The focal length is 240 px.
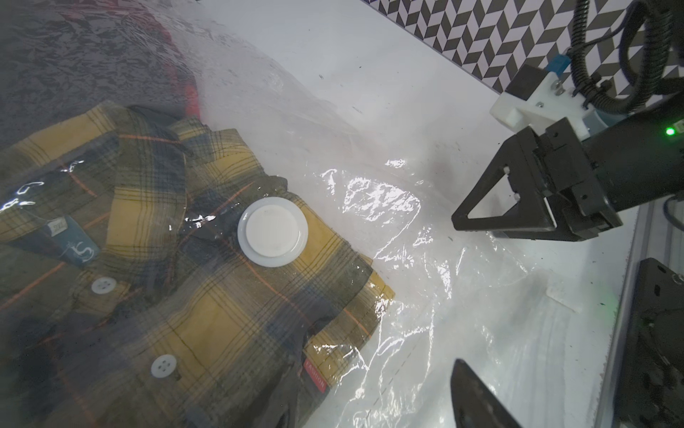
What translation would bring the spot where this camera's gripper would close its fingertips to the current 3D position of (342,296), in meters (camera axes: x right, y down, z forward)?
(-0.010, 0.011, 0.115)

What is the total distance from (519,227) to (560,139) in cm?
6.0

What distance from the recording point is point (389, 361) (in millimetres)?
199

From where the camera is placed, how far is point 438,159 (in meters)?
0.313

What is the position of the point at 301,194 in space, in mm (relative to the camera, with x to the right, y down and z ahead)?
(-55, -27, 254)

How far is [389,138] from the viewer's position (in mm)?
315

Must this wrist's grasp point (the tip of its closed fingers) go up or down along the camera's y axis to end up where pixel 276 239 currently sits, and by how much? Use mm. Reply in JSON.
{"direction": "up", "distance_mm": 36}

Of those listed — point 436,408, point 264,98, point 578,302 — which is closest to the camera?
point 436,408

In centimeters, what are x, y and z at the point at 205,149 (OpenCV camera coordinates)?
(-12.9, -5.8, 20.8)

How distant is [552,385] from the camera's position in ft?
0.698

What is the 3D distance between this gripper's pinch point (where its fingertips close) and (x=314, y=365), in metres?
0.104

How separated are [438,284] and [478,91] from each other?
0.340 metres

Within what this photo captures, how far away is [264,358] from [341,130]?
0.247m

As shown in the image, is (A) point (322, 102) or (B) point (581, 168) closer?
(B) point (581, 168)

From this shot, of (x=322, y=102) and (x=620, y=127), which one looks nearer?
(x=620, y=127)

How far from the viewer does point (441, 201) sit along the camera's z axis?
28.2cm

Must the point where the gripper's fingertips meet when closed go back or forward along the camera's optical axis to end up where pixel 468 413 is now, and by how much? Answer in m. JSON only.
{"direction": "back", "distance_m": 0.023}

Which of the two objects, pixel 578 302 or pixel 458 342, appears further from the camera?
pixel 578 302

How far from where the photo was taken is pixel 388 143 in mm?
310

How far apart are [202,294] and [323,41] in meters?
0.393

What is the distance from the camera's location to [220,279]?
0.183 m

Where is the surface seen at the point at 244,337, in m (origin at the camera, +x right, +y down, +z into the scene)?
(-0.078, 0.078, 0.171)

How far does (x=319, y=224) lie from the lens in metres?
0.218

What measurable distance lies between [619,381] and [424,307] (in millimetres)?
192

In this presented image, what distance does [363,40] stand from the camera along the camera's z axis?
408mm

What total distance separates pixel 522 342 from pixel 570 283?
0.099m

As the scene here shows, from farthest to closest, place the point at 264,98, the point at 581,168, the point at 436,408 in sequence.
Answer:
the point at 264,98
the point at 436,408
the point at 581,168
